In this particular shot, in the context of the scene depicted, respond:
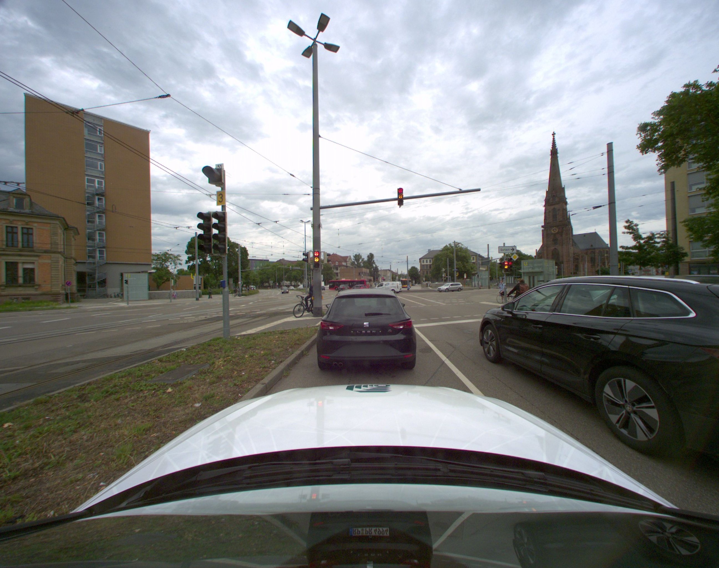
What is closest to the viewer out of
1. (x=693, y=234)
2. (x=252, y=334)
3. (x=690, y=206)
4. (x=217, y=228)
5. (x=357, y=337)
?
(x=357, y=337)

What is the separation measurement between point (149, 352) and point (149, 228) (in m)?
72.0

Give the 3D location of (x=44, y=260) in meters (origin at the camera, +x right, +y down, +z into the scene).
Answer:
(-39.09, -2.69, 32.90)

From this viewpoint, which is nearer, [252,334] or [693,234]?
[252,334]

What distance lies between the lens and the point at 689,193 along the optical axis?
3263 cm

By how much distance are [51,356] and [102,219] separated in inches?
2779

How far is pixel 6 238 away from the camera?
3098 cm

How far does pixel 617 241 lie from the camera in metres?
17.3

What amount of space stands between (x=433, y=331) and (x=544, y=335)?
515 centimetres

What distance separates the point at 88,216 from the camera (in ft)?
176

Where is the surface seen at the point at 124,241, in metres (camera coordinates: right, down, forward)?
(-52.58, -8.78, 58.89)

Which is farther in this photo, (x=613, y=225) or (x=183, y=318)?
(x=613, y=225)

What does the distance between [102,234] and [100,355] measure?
70854 millimetres

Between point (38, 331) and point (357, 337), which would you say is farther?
point (38, 331)

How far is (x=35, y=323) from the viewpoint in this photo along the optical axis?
13.9m

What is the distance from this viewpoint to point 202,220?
276 inches

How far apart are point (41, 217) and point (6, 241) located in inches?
162

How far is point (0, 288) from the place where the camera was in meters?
30.6

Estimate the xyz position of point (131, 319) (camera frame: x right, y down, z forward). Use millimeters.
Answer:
(-13048, 2063, 15072)

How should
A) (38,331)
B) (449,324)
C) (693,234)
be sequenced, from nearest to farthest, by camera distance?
(449,324), (38,331), (693,234)

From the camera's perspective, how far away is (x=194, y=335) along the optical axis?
915 cm

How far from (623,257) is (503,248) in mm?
9736

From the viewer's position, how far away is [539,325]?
12.3ft
